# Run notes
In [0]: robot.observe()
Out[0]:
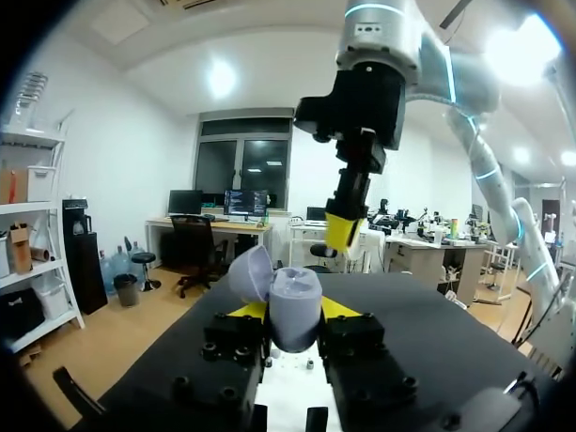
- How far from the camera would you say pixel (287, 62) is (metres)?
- Around 1.6 meters
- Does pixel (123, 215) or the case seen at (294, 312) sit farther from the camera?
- Pixel (123, 215)
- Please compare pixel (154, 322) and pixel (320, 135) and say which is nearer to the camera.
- Pixel (320, 135)
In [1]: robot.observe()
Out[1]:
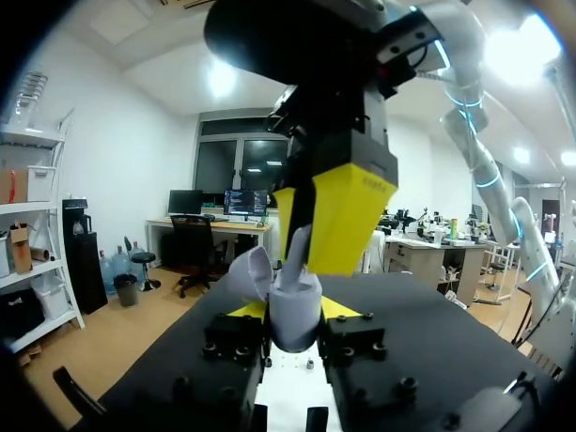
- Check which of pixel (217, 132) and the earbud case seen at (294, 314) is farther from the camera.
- Pixel (217, 132)
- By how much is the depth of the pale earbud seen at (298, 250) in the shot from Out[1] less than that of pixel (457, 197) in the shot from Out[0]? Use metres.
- 2.3 meters
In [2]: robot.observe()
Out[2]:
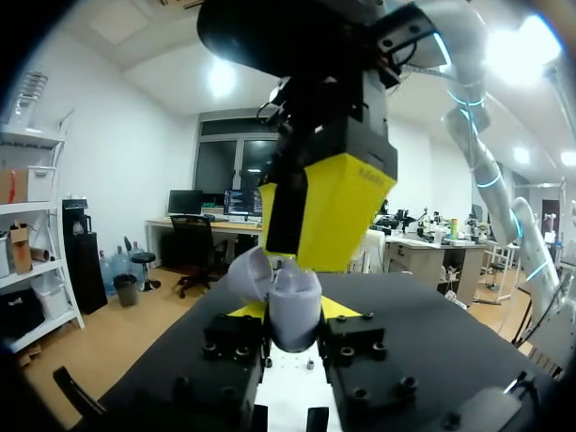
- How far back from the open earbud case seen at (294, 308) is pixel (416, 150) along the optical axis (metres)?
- Around 2.4 meters
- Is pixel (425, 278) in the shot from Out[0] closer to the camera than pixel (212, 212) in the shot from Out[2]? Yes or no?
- Yes
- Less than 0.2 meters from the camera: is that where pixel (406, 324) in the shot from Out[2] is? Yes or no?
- No
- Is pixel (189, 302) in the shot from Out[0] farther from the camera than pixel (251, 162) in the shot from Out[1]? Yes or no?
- No
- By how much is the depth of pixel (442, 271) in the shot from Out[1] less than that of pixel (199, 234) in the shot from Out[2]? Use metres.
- 0.5 meters
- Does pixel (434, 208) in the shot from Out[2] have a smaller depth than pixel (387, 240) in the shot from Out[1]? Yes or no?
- No
